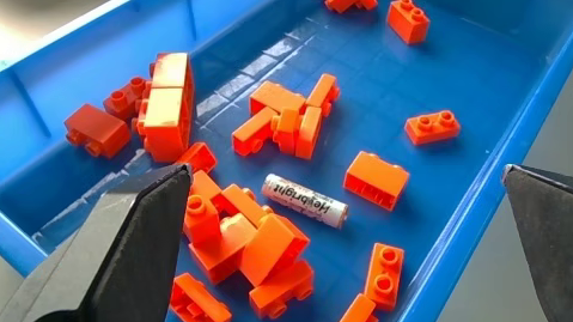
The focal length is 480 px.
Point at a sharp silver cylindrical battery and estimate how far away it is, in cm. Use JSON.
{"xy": [285, 192], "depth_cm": 23.7}
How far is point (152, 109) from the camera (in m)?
0.239
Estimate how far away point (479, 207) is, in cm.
18.6
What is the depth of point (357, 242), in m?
0.234
